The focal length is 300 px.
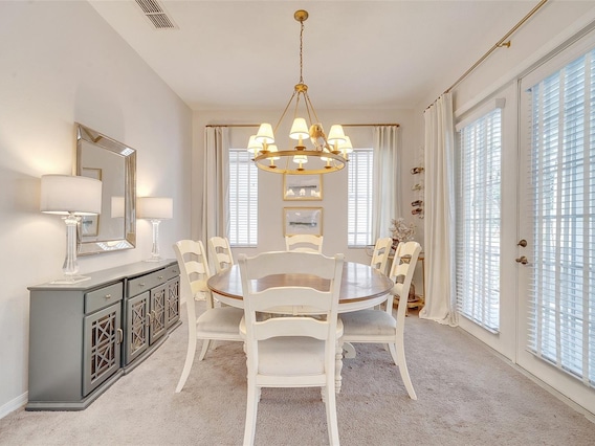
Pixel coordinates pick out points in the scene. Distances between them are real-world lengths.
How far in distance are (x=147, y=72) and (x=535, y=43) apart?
3.61 meters

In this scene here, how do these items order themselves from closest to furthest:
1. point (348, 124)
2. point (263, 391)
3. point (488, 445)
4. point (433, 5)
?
point (488, 445) → point (263, 391) → point (433, 5) → point (348, 124)

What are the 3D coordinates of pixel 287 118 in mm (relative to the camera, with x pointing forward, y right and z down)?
(4579, -149, -1575)

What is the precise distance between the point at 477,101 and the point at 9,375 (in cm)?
414

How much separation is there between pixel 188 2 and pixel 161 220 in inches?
85.8

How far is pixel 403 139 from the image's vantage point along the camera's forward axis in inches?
180

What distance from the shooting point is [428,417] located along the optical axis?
1.74 metres

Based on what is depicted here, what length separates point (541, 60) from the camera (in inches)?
83.8

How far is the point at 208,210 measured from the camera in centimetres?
455

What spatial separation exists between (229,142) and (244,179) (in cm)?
60

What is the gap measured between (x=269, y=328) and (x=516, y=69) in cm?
266

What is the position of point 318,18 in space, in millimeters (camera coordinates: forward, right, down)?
(2548, 181, -1723)

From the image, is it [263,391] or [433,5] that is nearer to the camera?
[263,391]

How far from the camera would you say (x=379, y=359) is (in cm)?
246

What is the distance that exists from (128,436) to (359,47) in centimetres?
351

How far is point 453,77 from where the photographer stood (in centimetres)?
337

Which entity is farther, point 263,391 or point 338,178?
point 338,178

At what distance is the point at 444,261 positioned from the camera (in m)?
3.33

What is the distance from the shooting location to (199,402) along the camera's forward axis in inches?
74.3

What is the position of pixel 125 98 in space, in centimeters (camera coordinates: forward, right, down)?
(299, -169, -122)

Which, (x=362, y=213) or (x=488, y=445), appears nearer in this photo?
(x=488, y=445)

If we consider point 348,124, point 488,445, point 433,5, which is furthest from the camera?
point 348,124

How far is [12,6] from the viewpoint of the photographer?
1805mm
